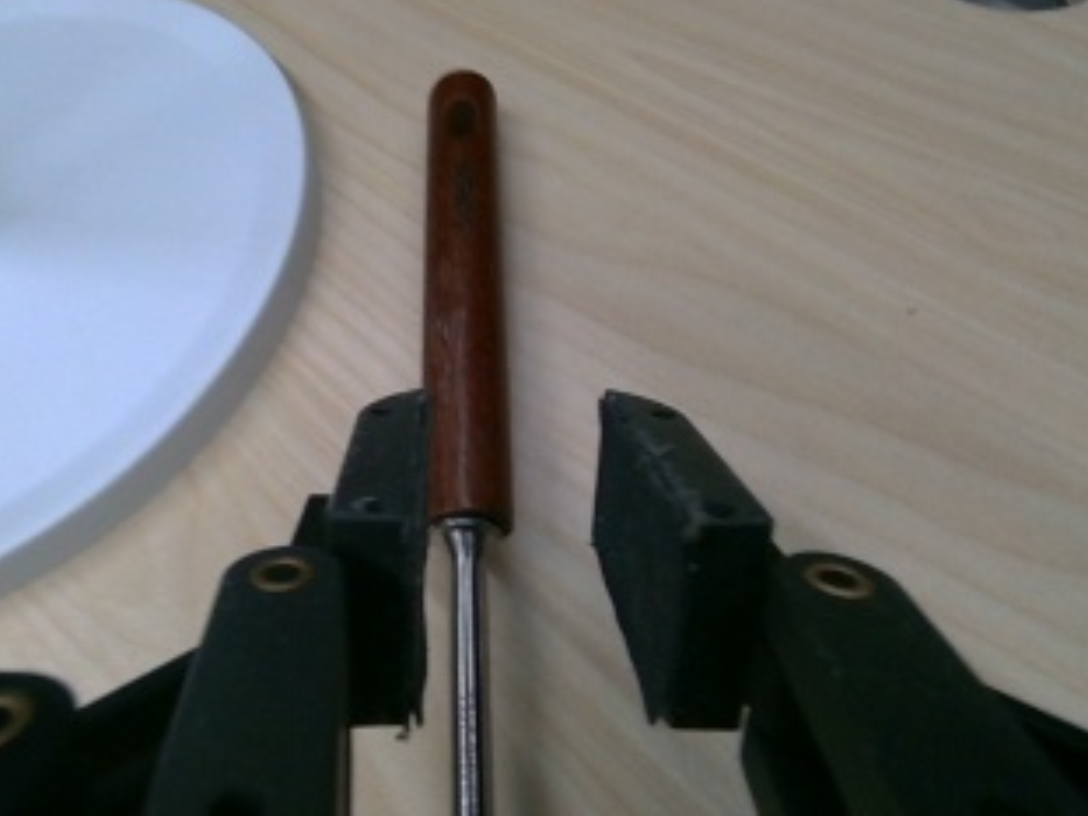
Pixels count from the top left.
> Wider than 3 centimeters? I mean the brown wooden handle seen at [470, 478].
no
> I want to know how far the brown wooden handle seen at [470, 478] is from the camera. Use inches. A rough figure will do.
approx. 5 inches
